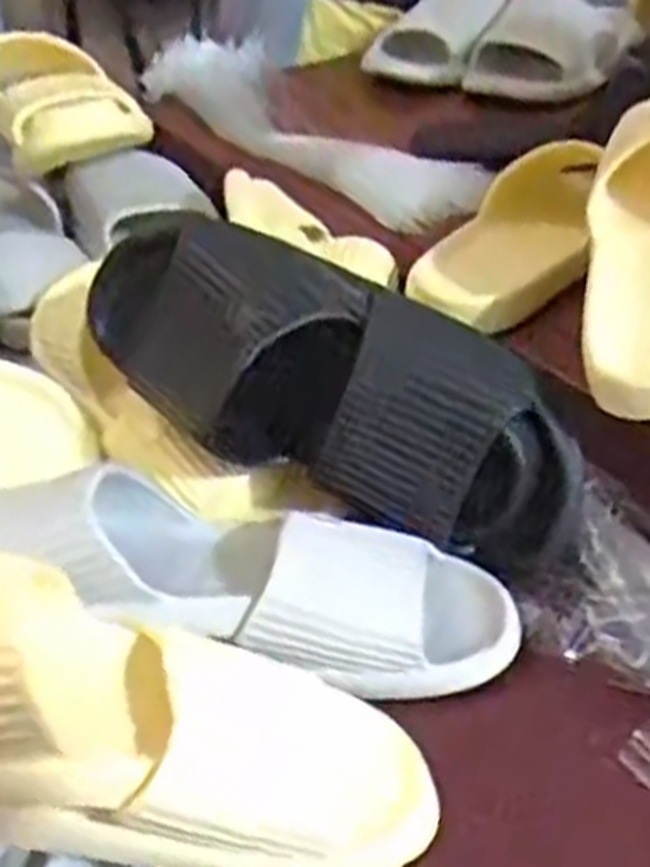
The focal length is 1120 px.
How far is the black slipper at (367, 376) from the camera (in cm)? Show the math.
Edges: (94, 279), (580, 498)
Real size parallel to the image plane: about 29.1 cm
Size in pixels = sqrt((580 - 94)^2 + (498 - 279)^2) = 533 px
Depth = focal length * real size / size in pixels = 1120 * 29.1 / 533 = 61.1 cm
